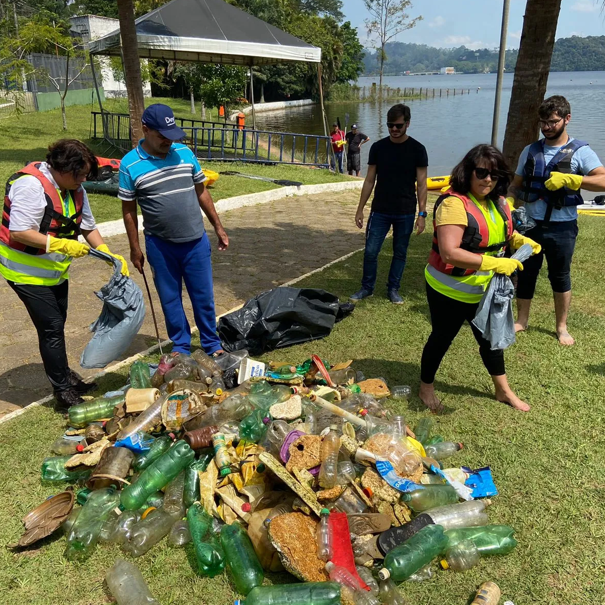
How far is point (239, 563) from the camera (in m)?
2.57
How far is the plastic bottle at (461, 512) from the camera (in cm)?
286.1
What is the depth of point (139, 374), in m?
3.94
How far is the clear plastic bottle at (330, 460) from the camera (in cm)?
289.8
